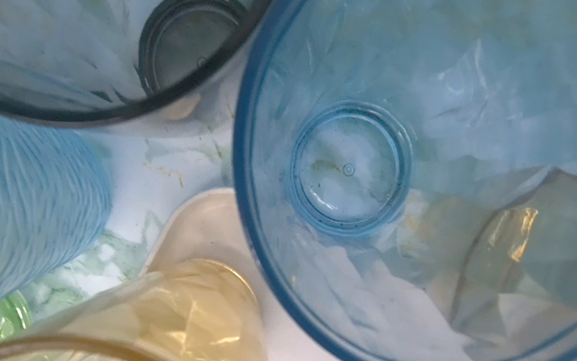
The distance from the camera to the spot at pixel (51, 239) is 154 millimeters.
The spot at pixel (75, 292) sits 214 millimeters from the camera.
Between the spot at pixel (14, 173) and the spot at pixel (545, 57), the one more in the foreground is the spot at pixel (545, 57).
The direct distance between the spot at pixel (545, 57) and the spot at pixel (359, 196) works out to 125 millimeters.
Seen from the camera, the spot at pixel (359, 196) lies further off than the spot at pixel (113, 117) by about 141 millimeters.
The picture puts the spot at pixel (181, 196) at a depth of 216 millimeters.
